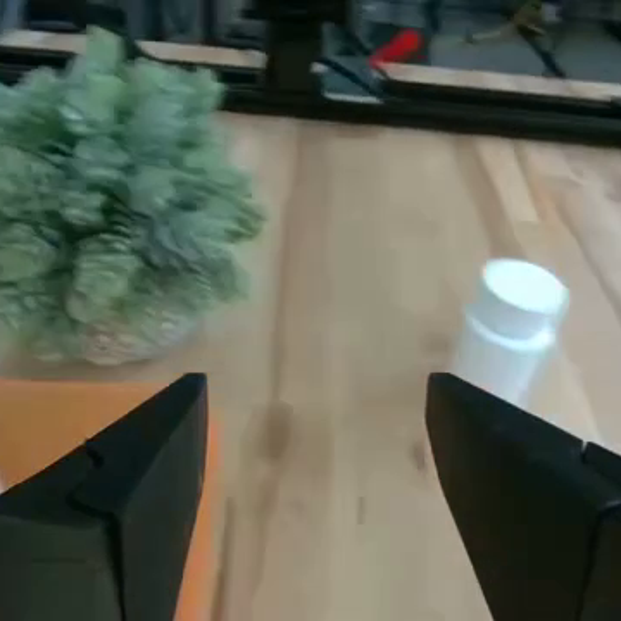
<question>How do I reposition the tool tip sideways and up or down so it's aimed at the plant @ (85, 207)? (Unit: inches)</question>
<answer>left by 3.2; up by 0.7</answer>
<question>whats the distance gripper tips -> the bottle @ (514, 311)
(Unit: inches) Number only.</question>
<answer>6.5</answer>
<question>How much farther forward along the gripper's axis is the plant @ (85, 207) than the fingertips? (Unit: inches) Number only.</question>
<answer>4.3</answer>
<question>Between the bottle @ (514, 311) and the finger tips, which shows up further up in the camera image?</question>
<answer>the bottle @ (514, 311)</answer>
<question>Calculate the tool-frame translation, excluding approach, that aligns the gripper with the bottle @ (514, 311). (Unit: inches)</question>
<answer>right by 3.7; down by 1.2</answer>
